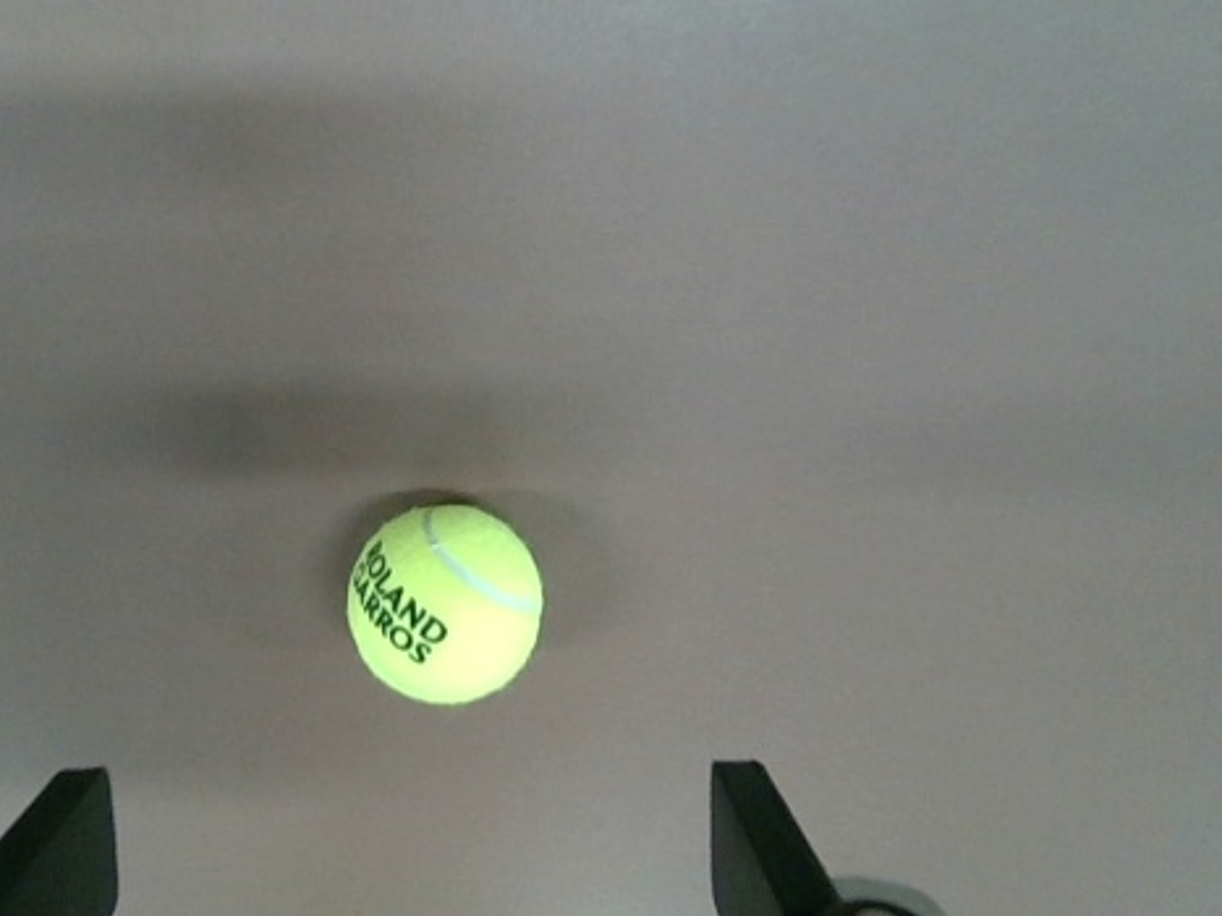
In reality, the tennis ball at <448, 590> is 6.3 centimeters wide.
The tennis ball at <448, 590> sits 32.1 centimeters from the camera.
